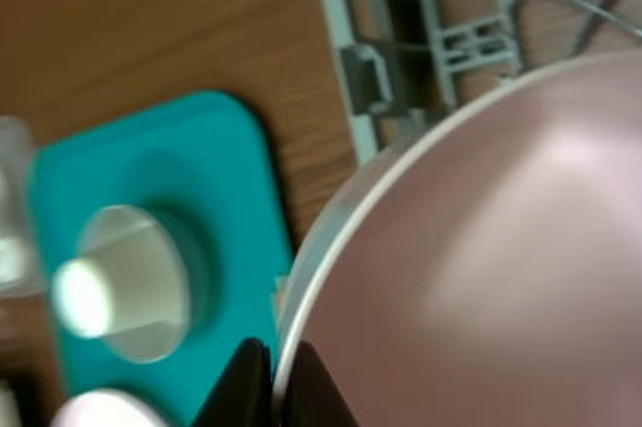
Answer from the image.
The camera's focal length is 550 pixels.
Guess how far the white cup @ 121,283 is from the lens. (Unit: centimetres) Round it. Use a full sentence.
From the viewpoint of this photo, the white cup @ 121,283 is 37 centimetres away.
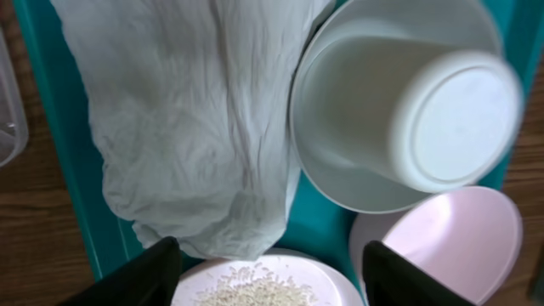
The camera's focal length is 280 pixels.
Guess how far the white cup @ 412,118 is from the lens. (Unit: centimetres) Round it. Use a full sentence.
From the viewpoint of this photo, the white cup @ 412,118 is 10 centimetres away.
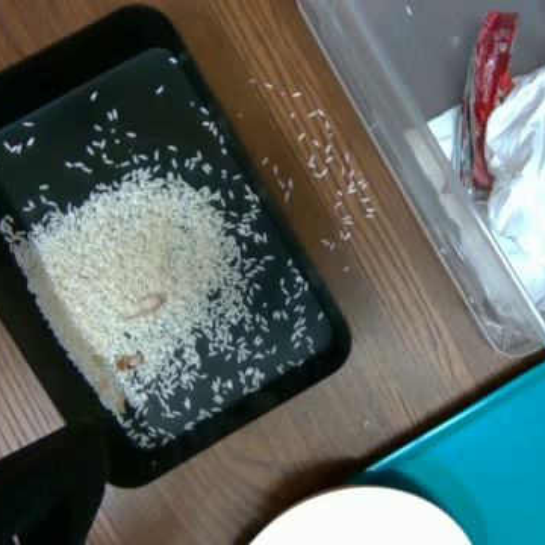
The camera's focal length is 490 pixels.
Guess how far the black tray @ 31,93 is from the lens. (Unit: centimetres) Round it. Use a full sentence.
From the viewpoint of this photo, the black tray @ 31,93 is 33 centimetres away.
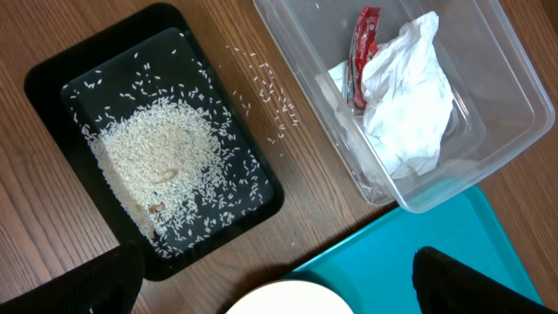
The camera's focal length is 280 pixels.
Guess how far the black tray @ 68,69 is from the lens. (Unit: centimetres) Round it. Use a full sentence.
From the viewpoint of this photo, the black tray @ 68,69 is 33 centimetres away.
